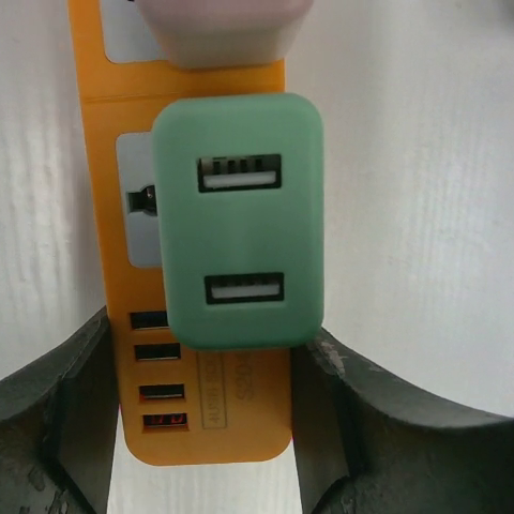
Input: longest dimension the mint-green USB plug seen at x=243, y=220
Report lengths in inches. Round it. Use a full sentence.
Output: In the real world, the longest dimension of the mint-green USB plug seen at x=243, y=220 is about 2in.
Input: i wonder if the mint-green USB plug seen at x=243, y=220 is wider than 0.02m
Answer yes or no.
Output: yes
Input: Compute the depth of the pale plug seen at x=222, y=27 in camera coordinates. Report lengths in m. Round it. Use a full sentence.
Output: The pale plug seen at x=222, y=27 is at a depth of 0.08m.
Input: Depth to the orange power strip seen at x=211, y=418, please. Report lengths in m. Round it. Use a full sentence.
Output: The orange power strip seen at x=211, y=418 has a depth from the camera of 0.12m.
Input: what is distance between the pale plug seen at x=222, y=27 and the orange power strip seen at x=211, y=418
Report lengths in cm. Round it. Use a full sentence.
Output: The distance of the pale plug seen at x=222, y=27 from the orange power strip seen at x=211, y=418 is about 9cm.
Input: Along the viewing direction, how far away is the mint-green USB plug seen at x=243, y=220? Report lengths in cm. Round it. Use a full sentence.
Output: Looking through the camera, the mint-green USB plug seen at x=243, y=220 is about 9cm away.
